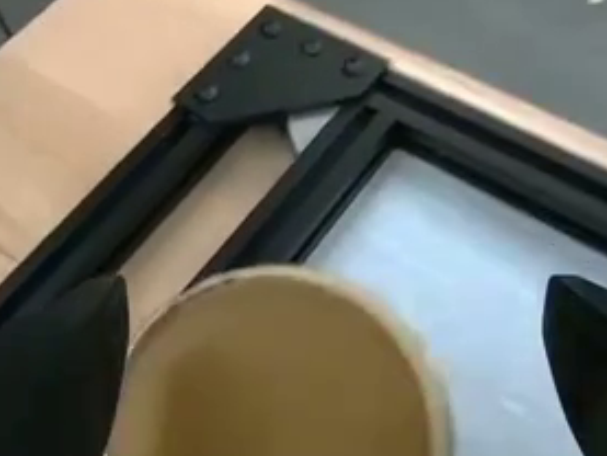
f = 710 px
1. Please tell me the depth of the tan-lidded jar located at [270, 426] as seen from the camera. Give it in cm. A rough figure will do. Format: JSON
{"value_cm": 12}
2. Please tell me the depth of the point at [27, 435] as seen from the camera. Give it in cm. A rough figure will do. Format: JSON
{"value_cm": 7}
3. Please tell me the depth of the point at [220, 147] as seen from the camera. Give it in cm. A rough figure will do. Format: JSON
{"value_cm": 27}
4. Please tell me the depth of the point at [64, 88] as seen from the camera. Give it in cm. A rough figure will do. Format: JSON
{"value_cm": 31}
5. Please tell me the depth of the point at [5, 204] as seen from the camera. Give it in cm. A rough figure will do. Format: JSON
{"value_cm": 28}
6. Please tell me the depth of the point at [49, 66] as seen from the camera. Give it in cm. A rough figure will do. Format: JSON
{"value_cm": 32}
